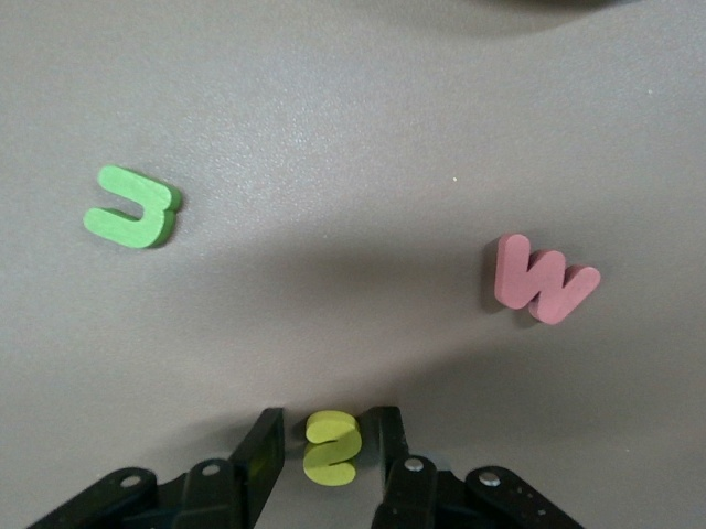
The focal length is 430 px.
Measured in 3D, the distance from the spot at pixel (395, 427) to the small yellow letter at (331, 445) is 0.024 meters.
In this image, the depth of the small yellow letter at (331, 445) is roughly 0.148 meters.
Looking through the camera, the spot at pixel (279, 332) is about 0.150 meters away.
